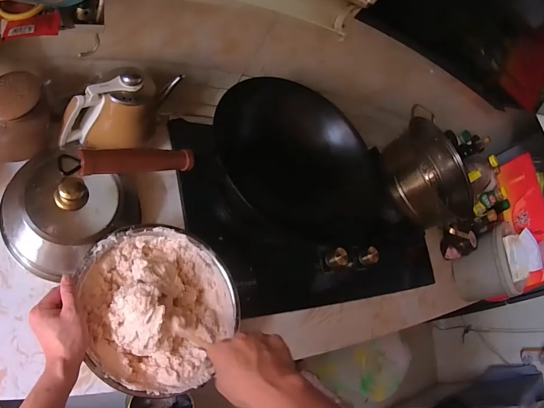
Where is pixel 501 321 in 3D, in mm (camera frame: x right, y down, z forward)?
(900, 372, 1101)

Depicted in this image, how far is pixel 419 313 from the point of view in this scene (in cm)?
78.3

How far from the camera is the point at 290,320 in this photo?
64.1 cm

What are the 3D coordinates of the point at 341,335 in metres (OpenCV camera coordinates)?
(0.144, 0.245, 0.660)

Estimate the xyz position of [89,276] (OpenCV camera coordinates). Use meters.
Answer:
(-0.241, 0.095, 0.427)

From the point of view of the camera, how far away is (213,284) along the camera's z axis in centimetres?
52.4

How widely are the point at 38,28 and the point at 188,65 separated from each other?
0.35 meters

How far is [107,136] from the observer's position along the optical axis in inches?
21.71

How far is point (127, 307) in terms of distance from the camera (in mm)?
399

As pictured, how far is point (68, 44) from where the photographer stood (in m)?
0.52

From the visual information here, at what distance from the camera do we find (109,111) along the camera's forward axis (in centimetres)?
53.0

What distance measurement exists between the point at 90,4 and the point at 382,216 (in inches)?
27.37

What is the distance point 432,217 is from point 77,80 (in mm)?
742

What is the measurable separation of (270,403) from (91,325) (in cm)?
25.9

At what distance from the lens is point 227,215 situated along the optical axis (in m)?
0.64

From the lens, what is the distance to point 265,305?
759mm
